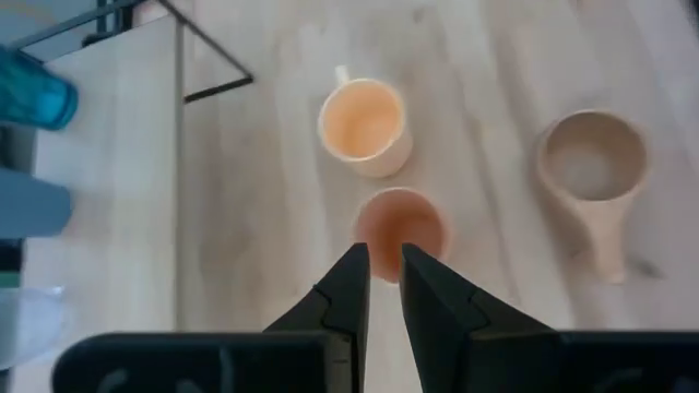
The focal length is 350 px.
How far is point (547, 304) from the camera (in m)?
0.35
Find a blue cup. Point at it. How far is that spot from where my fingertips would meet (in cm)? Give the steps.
Where the fingertips would meet: at (385, 261), depth ≈ 11.0 cm
Blue cup: at (37, 96), depth ≈ 36.2 cm
Ahead = object depth − fingertip depth = 36.2 − 11.0 = 25.2 cm
Right of the fingertips ≈ -33.5 cm
Down from the fingertips ≈ -12.6 cm
Distance = √(ahead² + right² + down²) = √(25.2² + (-33.5)² + (-12.6)²) = 43.8 cm
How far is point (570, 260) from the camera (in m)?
0.35
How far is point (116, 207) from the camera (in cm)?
34.2
